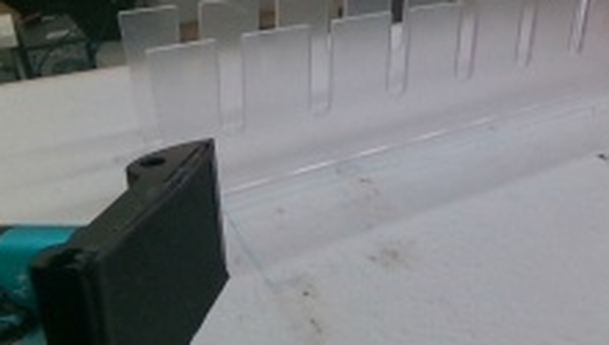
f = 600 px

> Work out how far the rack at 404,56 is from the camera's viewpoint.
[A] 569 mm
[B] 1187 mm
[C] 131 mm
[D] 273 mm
D
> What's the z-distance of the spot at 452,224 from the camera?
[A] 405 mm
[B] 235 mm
B
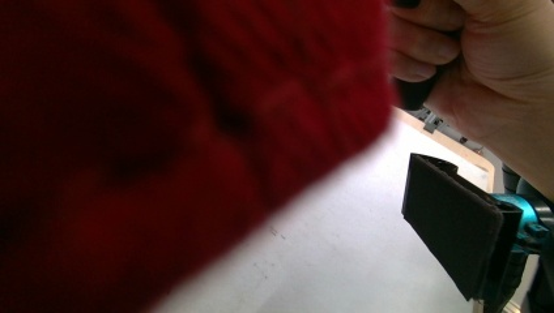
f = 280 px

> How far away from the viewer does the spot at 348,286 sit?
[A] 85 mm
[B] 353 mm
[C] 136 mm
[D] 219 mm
D
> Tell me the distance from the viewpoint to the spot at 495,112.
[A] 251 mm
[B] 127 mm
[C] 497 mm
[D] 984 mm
B
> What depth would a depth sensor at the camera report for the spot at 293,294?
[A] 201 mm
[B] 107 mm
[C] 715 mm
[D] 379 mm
A
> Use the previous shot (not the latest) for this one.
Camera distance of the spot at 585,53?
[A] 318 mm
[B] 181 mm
A
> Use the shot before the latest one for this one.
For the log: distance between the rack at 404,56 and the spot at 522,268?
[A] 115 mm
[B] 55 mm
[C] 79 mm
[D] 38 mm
A
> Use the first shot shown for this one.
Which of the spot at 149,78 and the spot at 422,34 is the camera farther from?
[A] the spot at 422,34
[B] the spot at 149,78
A
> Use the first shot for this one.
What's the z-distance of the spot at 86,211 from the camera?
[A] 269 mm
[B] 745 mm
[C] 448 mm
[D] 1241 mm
A
